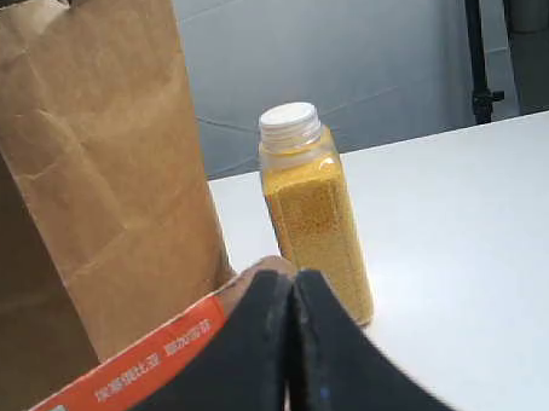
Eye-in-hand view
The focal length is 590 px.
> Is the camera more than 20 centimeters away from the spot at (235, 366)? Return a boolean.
False
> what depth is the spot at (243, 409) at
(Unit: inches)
2.7 inches.
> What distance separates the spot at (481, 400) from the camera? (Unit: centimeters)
34.6 centimeters.
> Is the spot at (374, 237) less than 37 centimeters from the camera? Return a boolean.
False
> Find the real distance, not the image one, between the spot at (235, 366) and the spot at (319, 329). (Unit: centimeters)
1.7 centimeters.
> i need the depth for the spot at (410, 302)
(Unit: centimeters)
43.5 centimeters.
